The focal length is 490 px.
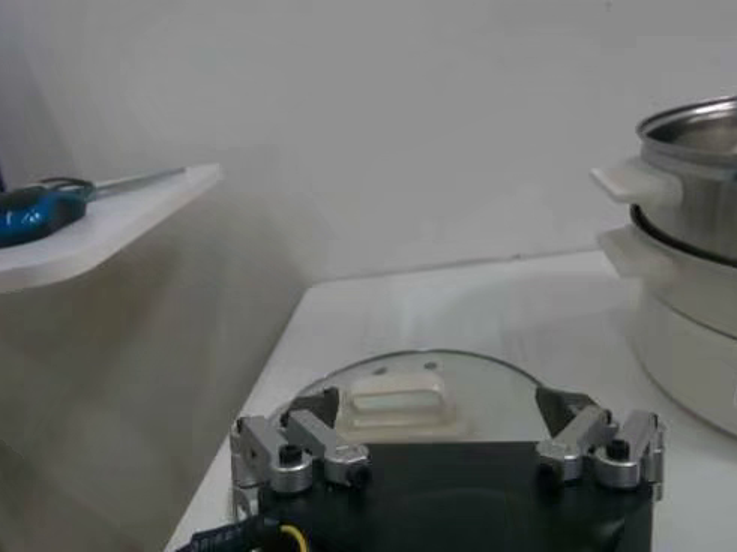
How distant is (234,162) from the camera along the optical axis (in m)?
0.715

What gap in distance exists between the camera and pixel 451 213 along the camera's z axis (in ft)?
2.329

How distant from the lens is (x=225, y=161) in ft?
2.346

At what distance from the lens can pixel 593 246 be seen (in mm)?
705

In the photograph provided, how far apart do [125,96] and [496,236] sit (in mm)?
546

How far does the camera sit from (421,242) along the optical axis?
0.734 metres

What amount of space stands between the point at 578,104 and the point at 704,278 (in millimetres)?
387

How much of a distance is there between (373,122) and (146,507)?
0.880 m

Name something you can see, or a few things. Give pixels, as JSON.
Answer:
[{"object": "glass lid", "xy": [424, 393]}]

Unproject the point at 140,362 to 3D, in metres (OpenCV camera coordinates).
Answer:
(-0.385, 0.147, 0.871)

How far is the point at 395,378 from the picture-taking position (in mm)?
399

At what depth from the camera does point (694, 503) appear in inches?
12.28

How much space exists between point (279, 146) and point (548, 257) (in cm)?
41.6

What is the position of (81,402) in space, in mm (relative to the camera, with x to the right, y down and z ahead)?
(-507, 225, 917)

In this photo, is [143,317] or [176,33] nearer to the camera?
[176,33]

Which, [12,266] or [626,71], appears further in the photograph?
[626,71]

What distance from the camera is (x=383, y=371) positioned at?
51.5 centimetres

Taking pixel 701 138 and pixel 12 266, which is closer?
pixel 12 266
